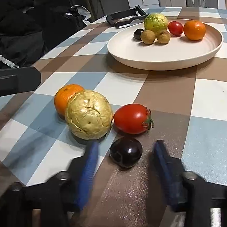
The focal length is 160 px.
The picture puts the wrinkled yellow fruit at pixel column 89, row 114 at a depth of 13 cm.
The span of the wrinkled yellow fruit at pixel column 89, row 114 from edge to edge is 4 cm.
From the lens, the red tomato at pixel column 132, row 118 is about 14 cm away.
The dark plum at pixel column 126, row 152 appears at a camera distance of 12 cm.
